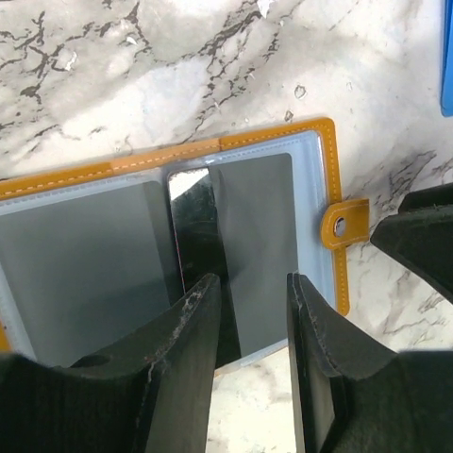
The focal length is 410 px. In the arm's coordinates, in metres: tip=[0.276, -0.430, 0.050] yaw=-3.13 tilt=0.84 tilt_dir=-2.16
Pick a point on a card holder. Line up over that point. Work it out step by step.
Card holder: at (47, 252)
Going straight down, the gripper lands at: (225, 265)
Offset right in the image ≈ -0.064 m
Offset up in the image ≈ 0.015 m
Image right, in the arm's axes = (cos(yaw), sin(yaw)) = (cos(-3.13), sin(-3.13)) = (-1.000, -0.012)
Image up, in the arm's axes = (-sin(yaw), cos(yaw)) = (0.012, -1.000)
Move = offset right * image right + offset up * image up = -0.064 * (-1.000, -0.012) + 0.015 * (0.012, -1.000) = (0.064, -0.014) m
Target = tip + move = (0.276, -0.430) + (0.064, -0.014) = (0.340, -0.444) m
Length of the move = sqrt(0.064^2 + (-0.014)^2) = 0.066 m
Lined up before moving (within 0.02 m)? 0.066 >= 0.02, so no
